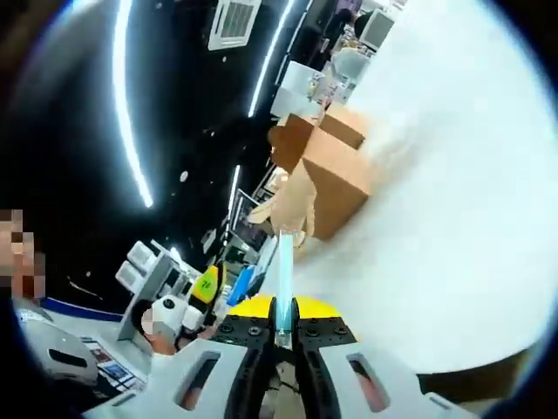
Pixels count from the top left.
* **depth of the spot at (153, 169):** 2.22 m
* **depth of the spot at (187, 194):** 3.54 m
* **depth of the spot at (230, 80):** 2.55 m
